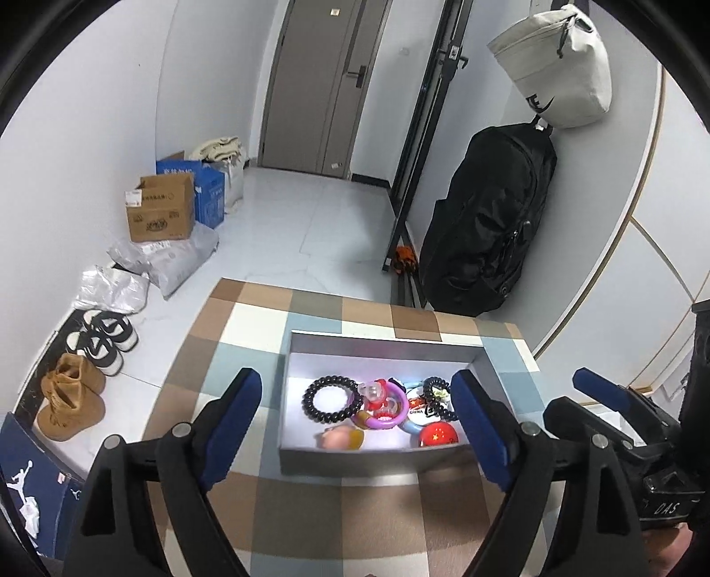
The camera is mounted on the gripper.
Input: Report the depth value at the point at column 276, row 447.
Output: 0.19 metres.
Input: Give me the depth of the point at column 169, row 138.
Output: 0.89 metres.
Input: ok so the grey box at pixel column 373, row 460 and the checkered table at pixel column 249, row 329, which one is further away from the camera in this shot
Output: The checkered table.
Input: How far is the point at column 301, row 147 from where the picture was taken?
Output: 2.09 metres.
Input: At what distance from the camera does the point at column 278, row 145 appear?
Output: 2.07 metres.
